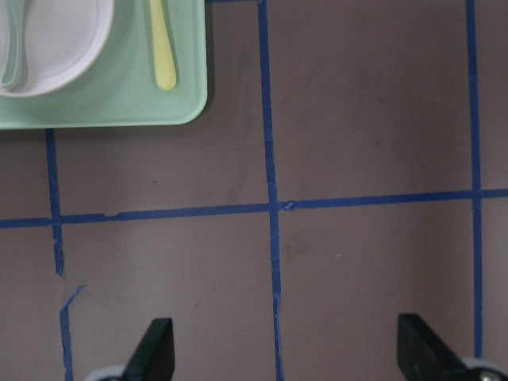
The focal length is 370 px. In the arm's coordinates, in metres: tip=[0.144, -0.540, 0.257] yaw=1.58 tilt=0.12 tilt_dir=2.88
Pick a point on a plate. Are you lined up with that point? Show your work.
Plate: pixel (66, 31)
Where the gripper would land: (261, 245)
Error right in the picture ≈ -0.208 m
Error up in the picture ≈ 0.241 m
Picture right, in the arm's axes = (cos(yaw), sin(yaw)) = (cos(1.58), sin(1.58)) = (-0.009, 1.000)
Picture up, in the arm's axes = (-sin(yaw), cos(yaw)) = (-1.000, -0.009)
Move = error right · picture right + error up · picture up = -0.208 · (-0.009, 1.000) + 0.241 · (-1.000, -0.009) = (-0.239, -0.210) m
Target = tip + move = (0.144, -0.540) + (-0.239, -0.210) = (-0.095, -0.750) m
Distance to move = √((-0.239)² + (-0.210)²) = 0.318 m
Lined up (within 0.02 m)? 0.318 ≥ 0.02, so no
